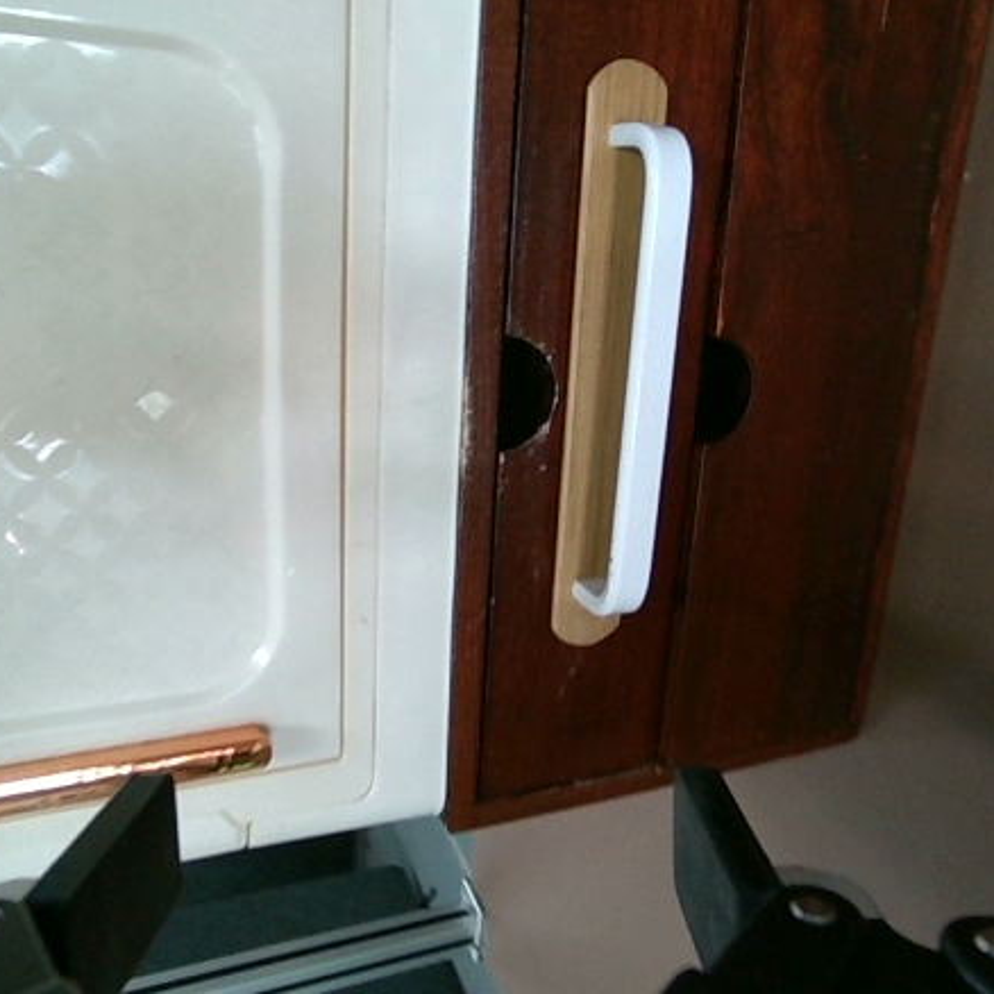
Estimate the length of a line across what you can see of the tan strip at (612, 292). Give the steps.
True span ≈ 21.0 cm
Edges: (588, 644), (629, 60)
Apparent span = √((629 - 588)² + (644 - 60)²) = 585 px
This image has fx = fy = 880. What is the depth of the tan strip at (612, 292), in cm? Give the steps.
Distance from the camera = focal length × true span / apparent span = 880 × 21.0 / 585 = 31.6 cm
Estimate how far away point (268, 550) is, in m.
0.289
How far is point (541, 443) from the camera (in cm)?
31.3
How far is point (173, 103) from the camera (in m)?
0.241
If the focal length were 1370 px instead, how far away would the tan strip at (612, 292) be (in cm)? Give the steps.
Distance from the camera = focal length × true span / apparent span = 1370 × 21.0 / 585 = 49.2 cm
